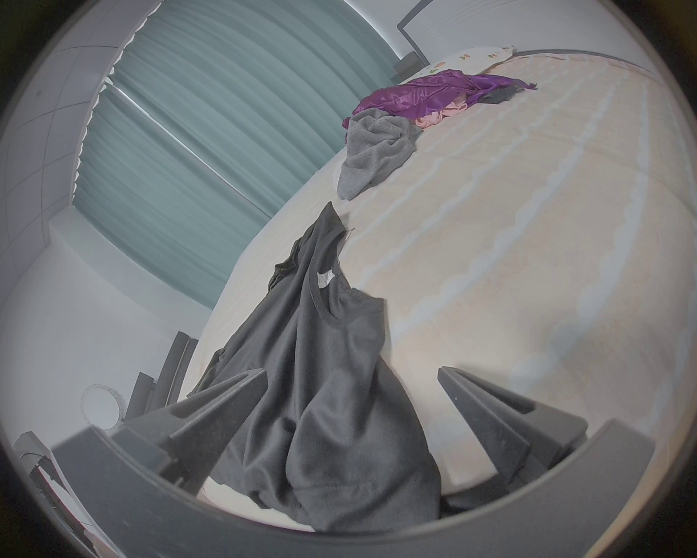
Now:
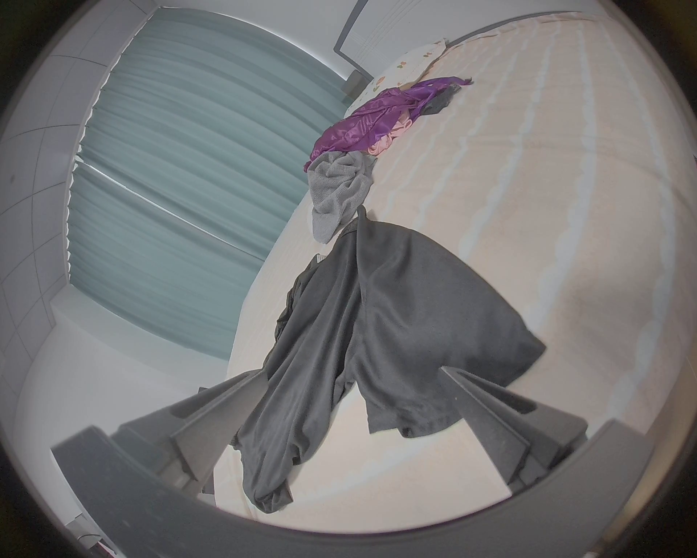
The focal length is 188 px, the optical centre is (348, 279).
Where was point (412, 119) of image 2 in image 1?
[468, 103]
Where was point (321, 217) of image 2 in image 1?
[352, 171]
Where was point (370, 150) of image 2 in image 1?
[418, 122]
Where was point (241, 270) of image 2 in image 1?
[246, 221]
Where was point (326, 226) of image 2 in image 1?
[355, 181]
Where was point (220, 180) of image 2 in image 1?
[246, 126]
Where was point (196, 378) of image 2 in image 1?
[179, 322]
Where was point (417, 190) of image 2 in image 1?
[469, 161]
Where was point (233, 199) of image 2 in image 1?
[256, 148]
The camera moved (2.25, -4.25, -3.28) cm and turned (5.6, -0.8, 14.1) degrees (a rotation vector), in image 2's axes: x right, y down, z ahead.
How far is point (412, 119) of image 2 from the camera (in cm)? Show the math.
Match in image 1: (468, 103)
Lens distortion: too large to triangulate
Depth by eye ≈ 34.3 cm
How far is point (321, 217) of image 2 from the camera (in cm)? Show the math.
Match in image 1: (352, 171)
Lens distortion: too large to triangulate
Depth by eye ≈ 39.8 cm
